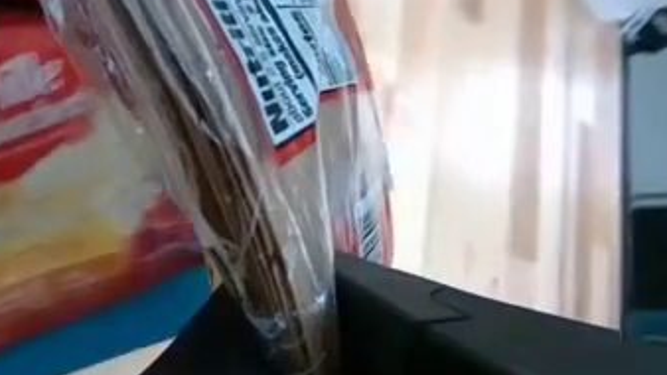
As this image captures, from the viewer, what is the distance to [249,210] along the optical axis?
0.078 metres

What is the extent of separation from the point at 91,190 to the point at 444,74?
1.006 feet

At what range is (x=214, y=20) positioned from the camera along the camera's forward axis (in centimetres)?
8.0

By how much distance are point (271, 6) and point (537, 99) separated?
473 mm

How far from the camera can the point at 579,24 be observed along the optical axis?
0.600m

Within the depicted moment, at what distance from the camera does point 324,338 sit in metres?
0.073

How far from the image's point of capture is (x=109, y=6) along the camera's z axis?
75 mm

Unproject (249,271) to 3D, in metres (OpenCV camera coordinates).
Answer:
(-0.011, 0.010, 0.078)

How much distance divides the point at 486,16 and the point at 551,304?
0.725ft

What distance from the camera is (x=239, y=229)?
0.256 feet

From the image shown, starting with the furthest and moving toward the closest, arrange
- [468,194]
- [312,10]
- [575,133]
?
1. [575,133]
2. [468,194]
3. [312,10]

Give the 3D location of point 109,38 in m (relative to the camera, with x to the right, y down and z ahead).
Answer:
(-0.028, -0.019, 0.077)

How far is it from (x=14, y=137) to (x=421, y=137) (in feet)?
0.938

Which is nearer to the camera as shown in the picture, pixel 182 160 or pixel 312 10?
pixel 182 160

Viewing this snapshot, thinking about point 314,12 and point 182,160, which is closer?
point 182,160

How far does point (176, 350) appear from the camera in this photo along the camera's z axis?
70 millimetres

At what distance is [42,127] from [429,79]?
0.978 ft

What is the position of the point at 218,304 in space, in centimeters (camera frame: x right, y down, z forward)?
(-1.5, 1.5, 8.2)

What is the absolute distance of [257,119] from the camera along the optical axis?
8.1cm

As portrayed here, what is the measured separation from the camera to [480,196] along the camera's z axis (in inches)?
18.23

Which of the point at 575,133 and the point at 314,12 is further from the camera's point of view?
the point at 575,133

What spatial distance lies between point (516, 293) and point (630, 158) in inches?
9.64

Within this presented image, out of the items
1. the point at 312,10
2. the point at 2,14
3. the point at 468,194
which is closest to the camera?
the point at 312,10
